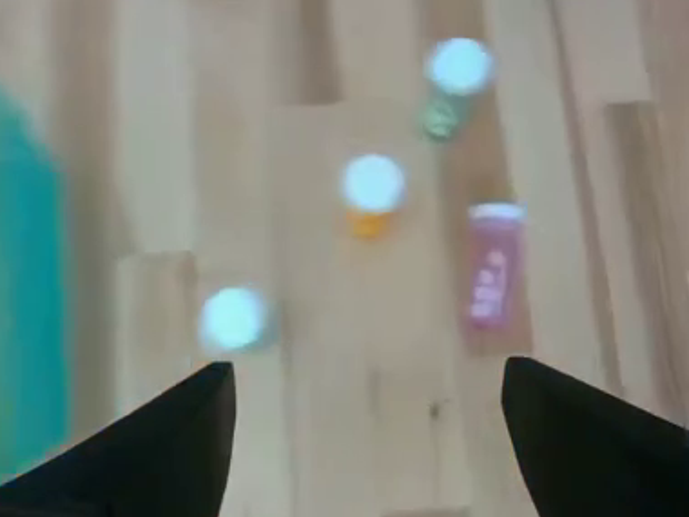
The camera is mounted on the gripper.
Measured sideways from the fingers, the position of the pink bottle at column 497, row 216 is 85 mm right.
Measured at the fingertips, my distance to the white cap at column 372, row 178 is 170 mm.
Counting only the direction the gripper points, the pink bottle is ahead of the jaw tips by 199 mm.
